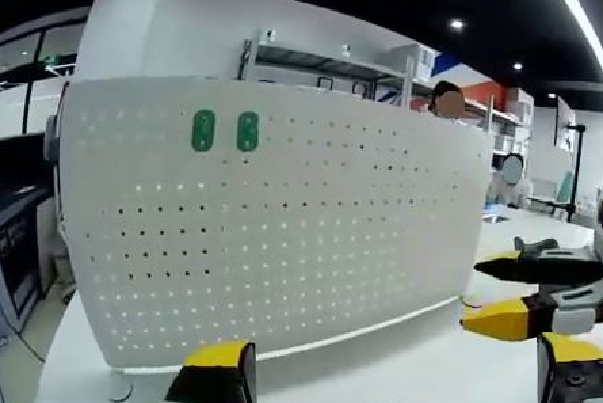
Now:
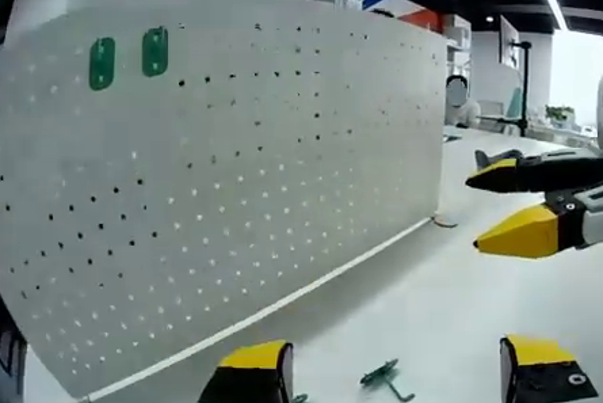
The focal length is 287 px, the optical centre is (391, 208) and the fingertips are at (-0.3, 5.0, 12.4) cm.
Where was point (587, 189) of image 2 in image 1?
[567, 288]
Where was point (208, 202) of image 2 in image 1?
[272, 255]
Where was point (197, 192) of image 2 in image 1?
[266, 246]
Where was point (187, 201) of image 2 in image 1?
[257, 251]
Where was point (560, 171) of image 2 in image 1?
[554, 268]
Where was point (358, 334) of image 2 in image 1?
[372, 382]
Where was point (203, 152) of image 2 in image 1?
[275, 216]
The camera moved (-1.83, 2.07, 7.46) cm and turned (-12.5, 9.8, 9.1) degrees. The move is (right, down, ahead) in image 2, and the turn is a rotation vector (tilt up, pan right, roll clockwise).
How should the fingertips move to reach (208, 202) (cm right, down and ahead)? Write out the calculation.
Match in image 1: (272, 255)
Lens distortion: too large to triangulate
Estimated depth ≈ 23.9 cm
Right of the camera ≈ -17.9 cm
Down from the camera ≈ -0.6 cm
From the fingertips = (right, down, depth) - fingertips = (-17.9, -0.6, 23.9) - (-0.3, 5.0, 12.4) = (-17.6, -5.6, 11.5) cm
Between the fingers? no
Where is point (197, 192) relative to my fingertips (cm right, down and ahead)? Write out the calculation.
Match in image 1: (266, 246)
Lens distortion: too large to triangulate
Estimated depth ≈ 22.7 cm
Right of the camera ≈ -18.5 cm
Down from the camera ≈ -1.6 cm
From the fingertips = (right, down, depth) - fingertips = (-18.5, -1.6, 22.7) - (-0.3, 5.0, 12.4) = (-18.2, -6.6, 10.3) cm
Between the fingers? no
